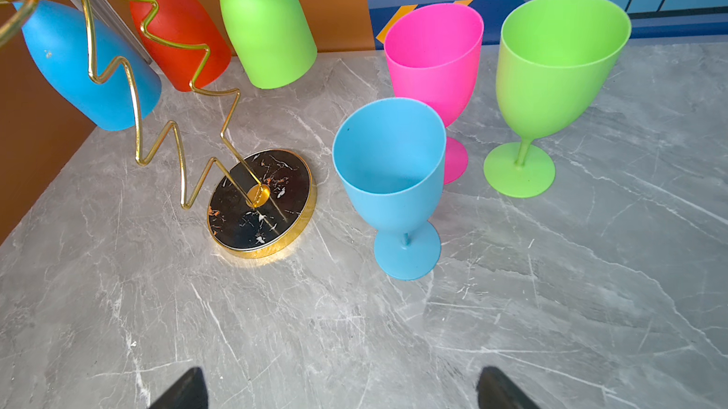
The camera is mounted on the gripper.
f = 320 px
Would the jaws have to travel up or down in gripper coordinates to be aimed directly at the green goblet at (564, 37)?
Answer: up
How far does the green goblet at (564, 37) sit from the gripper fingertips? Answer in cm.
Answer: 32.2 cm
